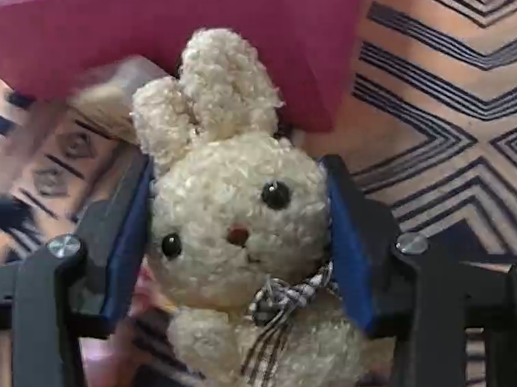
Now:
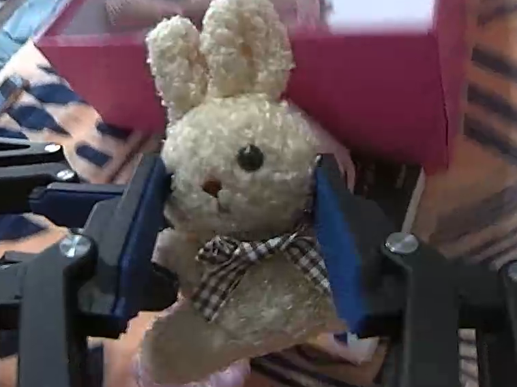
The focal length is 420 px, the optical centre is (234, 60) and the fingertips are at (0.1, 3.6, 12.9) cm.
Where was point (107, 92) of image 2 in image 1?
[11, 60]
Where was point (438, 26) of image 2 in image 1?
out of view
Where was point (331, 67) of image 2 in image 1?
[178, 13]
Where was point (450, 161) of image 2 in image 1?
[334, 122]
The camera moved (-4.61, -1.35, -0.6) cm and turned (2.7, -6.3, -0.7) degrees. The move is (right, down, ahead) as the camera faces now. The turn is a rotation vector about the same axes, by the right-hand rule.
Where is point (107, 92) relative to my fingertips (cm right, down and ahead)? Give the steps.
In image 1: (11, 60)
Lens distortion: too large to triangulate
Depth ≈ 30.6 cm
Right of the camera ≈ -9.6 cm
Down from the camera ≈ 2.4 cm
Offset = (right, down, depth) - fingertips = (-9.6, 2.4, 30.6) - (0.1, 3.6, 12.9) = (-9.7, -1.2, 17.7) cm
If I closed now, would that point be between the fingertips? no
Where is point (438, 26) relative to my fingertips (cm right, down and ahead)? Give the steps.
In image 1: out of view, so can't triangulate
Depth ≈ 14.4 cm
Right of the camera ≈ 7.7 cm
Down from the camera ≈ -1.3 cm
Offset = (right, down, depth) - fingertips = (7.7, -1.3, 14.4) - (0.1, 3.6, 12.9) = (7.6, -4.9, 1.5) cm
If I closed now, would that point be between the fingertips? no
